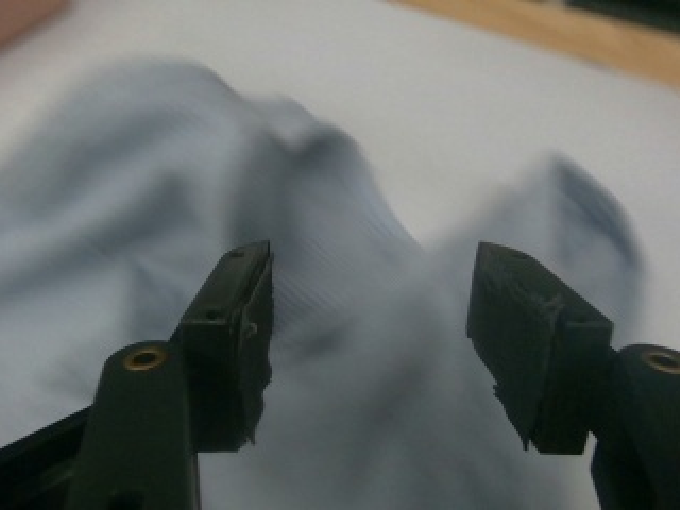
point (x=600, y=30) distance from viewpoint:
0.350 meters.
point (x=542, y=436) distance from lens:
0.072 meters.
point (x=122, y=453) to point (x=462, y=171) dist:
0.225 meters.
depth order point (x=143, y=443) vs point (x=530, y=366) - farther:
Point (x=530, y=366).
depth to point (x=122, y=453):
0.050 meters.
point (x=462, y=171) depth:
0.246 meters.
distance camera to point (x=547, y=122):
0.267 meters.
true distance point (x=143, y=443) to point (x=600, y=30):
0.415 meters.
